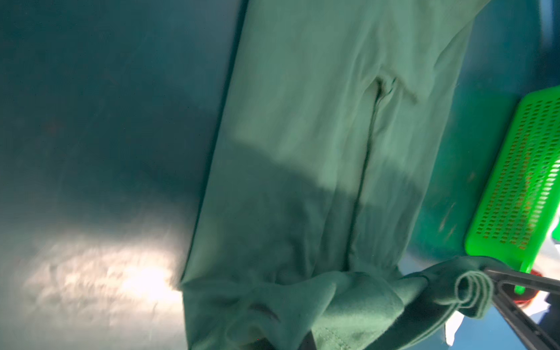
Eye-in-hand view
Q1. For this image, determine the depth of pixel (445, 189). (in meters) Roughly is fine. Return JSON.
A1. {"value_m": 0.32}

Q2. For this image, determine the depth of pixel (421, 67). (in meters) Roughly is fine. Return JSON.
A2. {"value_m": 0.20}

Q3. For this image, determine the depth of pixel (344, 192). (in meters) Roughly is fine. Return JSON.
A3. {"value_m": 0.19}

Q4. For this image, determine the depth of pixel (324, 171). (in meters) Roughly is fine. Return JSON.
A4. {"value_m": 0.16}

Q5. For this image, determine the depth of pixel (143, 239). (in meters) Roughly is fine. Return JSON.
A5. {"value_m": 0.13}

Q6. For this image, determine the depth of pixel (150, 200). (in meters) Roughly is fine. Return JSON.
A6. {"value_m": 0.13}

